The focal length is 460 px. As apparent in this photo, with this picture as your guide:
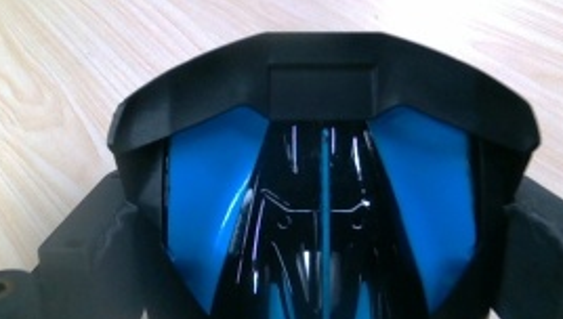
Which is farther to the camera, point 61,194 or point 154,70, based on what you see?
point 154,70

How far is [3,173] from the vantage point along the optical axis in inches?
11.25

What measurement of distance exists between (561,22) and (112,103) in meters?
0.307

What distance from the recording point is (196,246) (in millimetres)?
76

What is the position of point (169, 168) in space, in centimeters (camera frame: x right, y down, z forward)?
(-1.9, 0.2, 7.6)

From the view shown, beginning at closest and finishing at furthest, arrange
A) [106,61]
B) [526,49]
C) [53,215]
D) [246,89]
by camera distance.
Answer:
1. [246,89]
2. [53,215]
3. [526,49]
4. [106,61]

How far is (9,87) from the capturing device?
33.0 cm

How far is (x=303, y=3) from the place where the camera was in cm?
34.6

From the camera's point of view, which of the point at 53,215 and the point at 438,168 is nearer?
the point at 438,168

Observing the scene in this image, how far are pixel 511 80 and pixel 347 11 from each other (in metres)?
0.122

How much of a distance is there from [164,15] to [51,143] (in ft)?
0.437

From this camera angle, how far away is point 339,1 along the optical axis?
1.125 ft

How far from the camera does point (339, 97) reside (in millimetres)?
75

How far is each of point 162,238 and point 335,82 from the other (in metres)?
0.038

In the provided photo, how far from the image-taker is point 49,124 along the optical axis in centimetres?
30.4

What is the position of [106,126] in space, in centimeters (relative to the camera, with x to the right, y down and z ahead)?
(-11.6, -2.1, 29.7)

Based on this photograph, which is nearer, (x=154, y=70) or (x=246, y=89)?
(x=246, y=89)

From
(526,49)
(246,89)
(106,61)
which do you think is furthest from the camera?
(106,61)

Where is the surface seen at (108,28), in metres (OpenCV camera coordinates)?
(-0.137, -0.103, 0.355)

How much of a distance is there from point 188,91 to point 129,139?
1.3cm

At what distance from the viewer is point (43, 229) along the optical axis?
260 mm

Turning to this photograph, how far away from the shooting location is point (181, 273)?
76 millimetres
